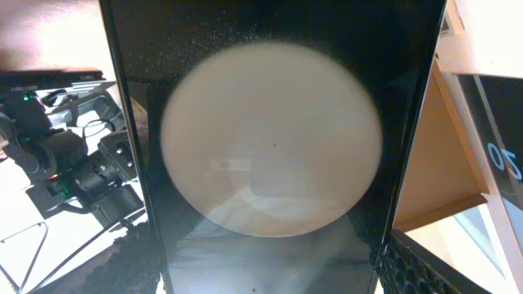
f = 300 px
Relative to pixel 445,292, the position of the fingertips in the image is higher.
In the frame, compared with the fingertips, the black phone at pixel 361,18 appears higher.
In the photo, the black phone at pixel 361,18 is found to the right of the gripper.
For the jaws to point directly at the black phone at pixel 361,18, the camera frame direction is up.
